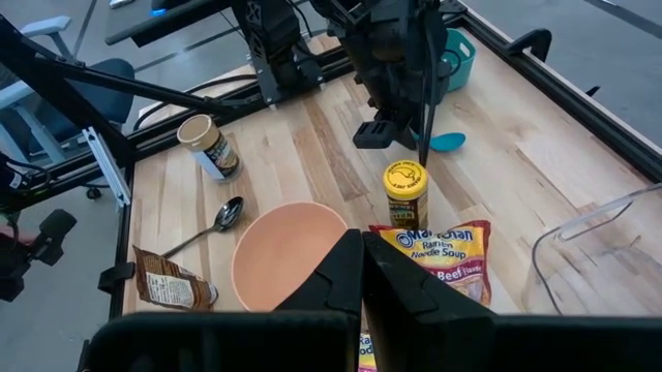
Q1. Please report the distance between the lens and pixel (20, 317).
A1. Estimated at 155.8 cm.

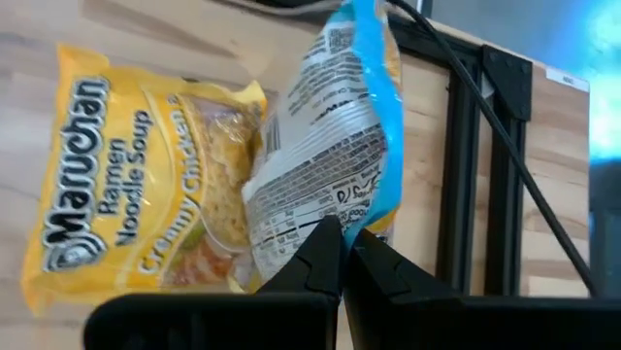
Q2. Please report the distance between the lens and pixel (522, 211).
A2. Estimated at 29.0 cm.

